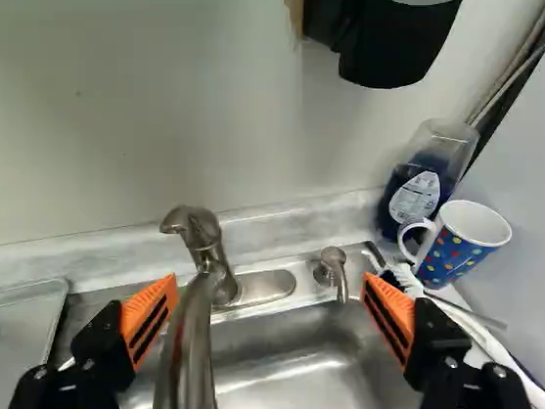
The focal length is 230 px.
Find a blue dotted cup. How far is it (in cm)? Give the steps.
Pixel: (468, 230)
Edges: (439, 211), (473, 267)
Span in the image = sqrt((473 - 439)^2 + (267 - 211)^2) = 66 px
Actual span: about 9.7 cm
Depth = focal length * actual span / span in the image = 230 * 9.7 / 66 = 33.8 cm
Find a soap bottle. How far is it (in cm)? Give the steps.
Pixel: (432, 163)
Edges: (389, 239), (456, 124)
Span in the image = sqrt((456 - 389)^2 + (239 - 124)^2) = 133 px
Actual span: about 20.8 cm
Depth = focal length * actual span / span in the image = 230 * 20.8 / 133 = 36.0 cm
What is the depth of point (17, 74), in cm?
22.1
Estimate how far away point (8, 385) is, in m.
0.31
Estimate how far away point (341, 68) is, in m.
0.21
